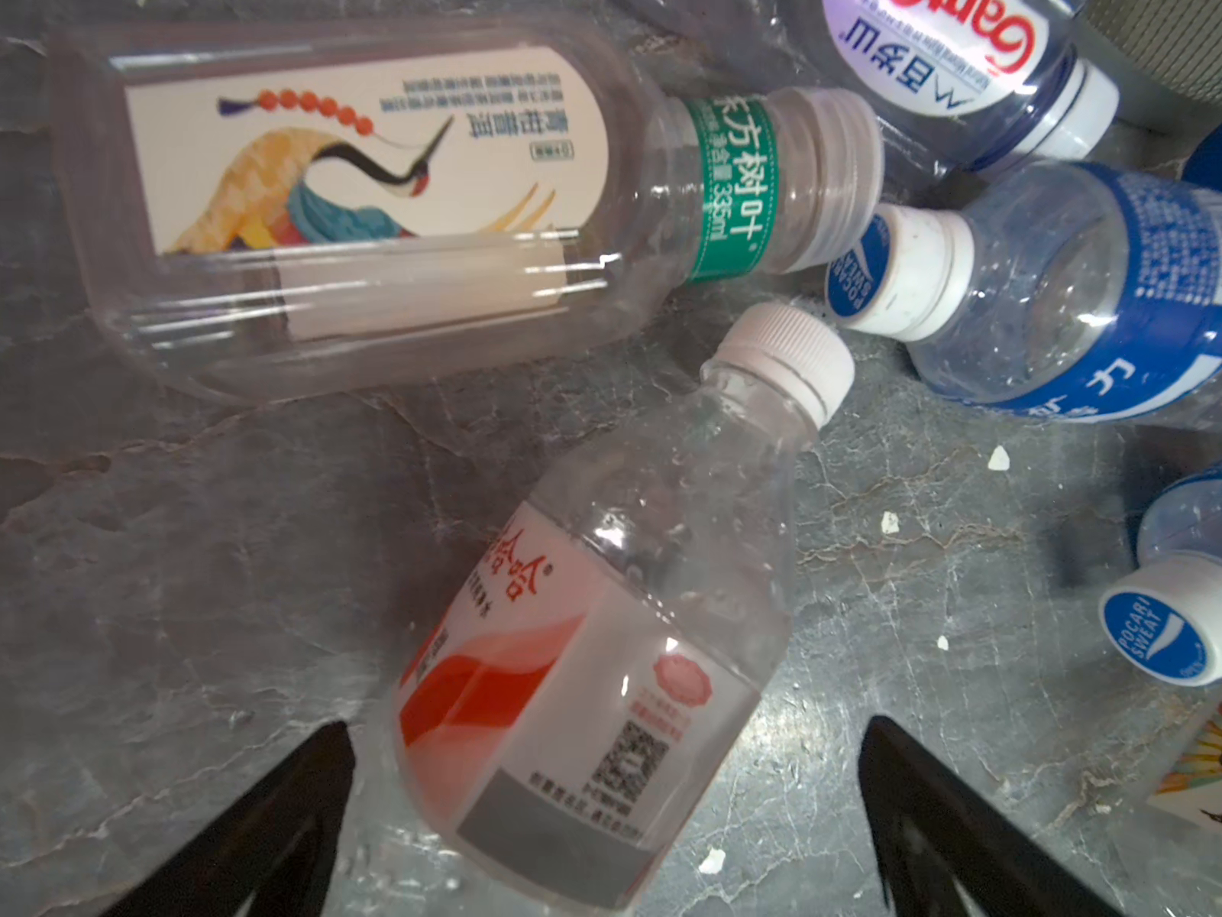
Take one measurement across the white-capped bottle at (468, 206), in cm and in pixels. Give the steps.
Actual span ~ 16.1 cm
Opposite edges: (69, 214), (877, 198)
Span in pixels = sqrt((877 - 69)**2 + (214 - 198)**2) = 808 px
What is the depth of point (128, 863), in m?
0.13
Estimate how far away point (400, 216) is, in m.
0.09
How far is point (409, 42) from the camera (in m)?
0.09
